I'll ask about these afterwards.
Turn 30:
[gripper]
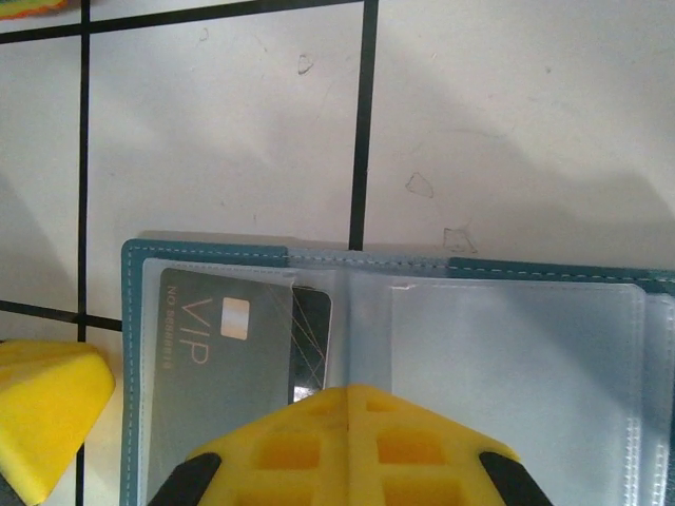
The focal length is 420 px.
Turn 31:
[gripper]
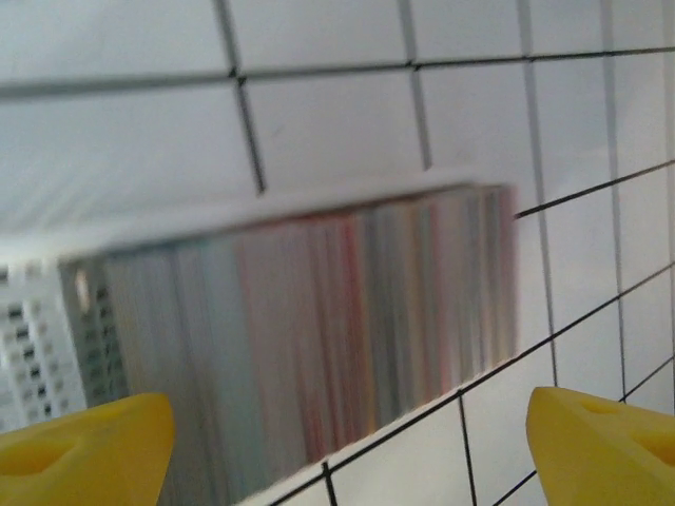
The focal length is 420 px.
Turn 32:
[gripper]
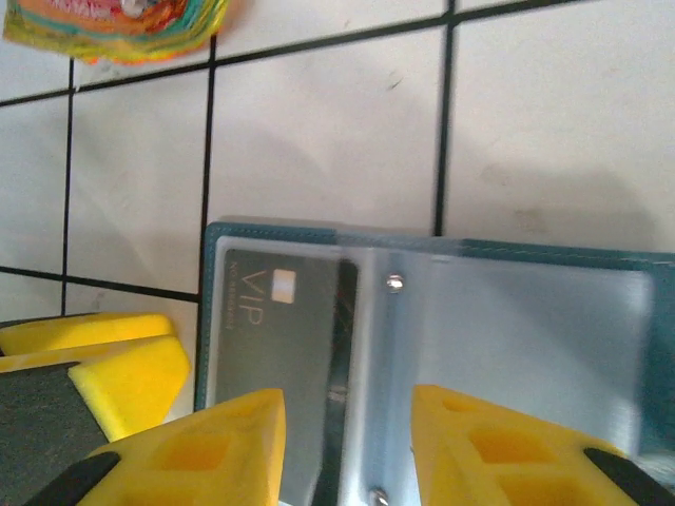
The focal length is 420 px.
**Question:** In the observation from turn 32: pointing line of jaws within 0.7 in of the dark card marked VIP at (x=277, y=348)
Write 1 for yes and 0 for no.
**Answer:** 0

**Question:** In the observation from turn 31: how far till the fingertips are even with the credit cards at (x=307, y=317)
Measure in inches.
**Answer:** 1.9 in

